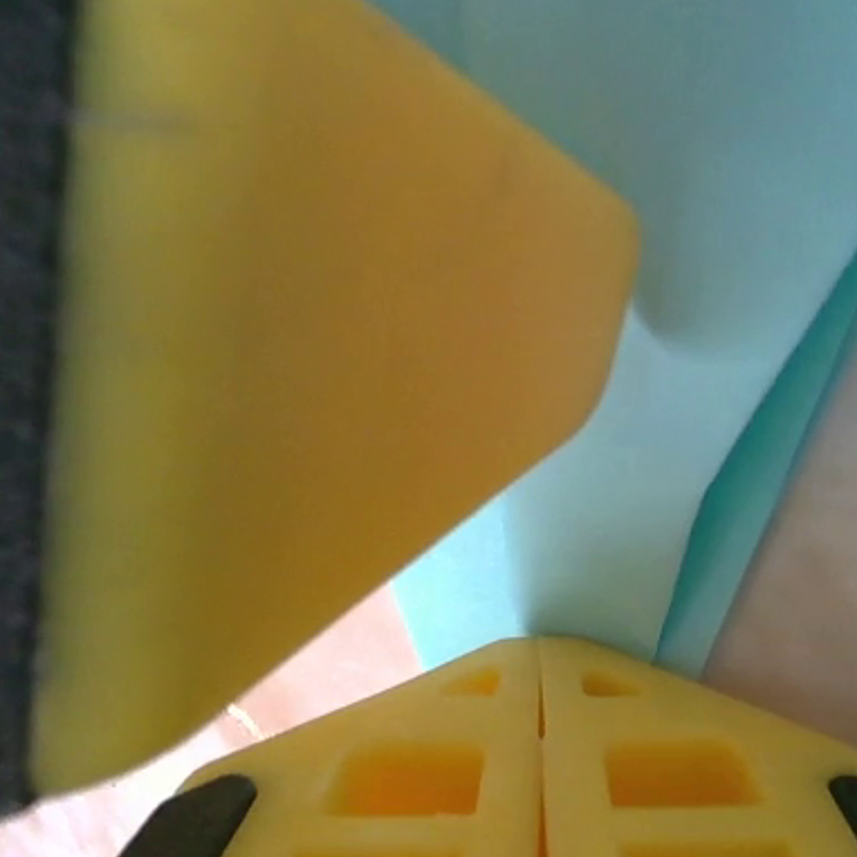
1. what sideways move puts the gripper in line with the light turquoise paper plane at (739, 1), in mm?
About 13 mm right.
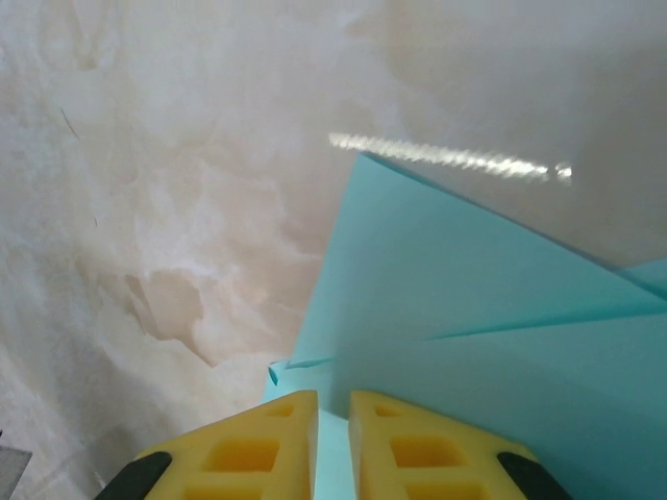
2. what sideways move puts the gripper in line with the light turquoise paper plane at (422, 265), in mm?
About 15 mm right.
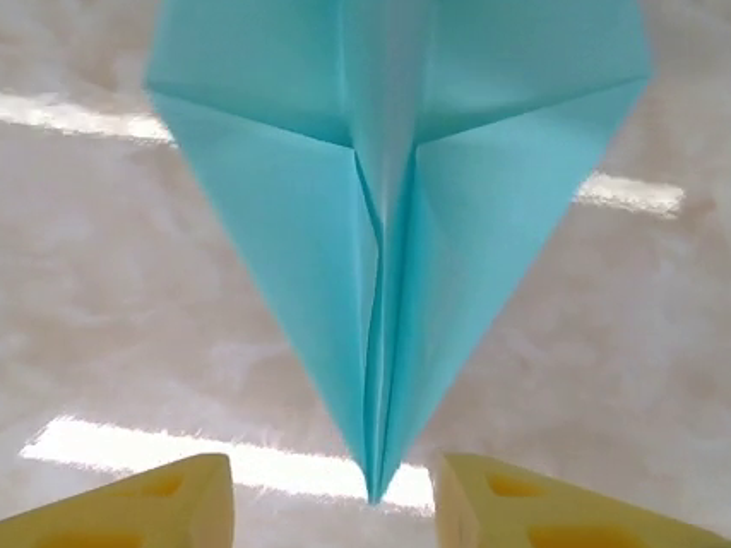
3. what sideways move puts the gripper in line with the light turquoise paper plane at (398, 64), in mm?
About 16 mm right.
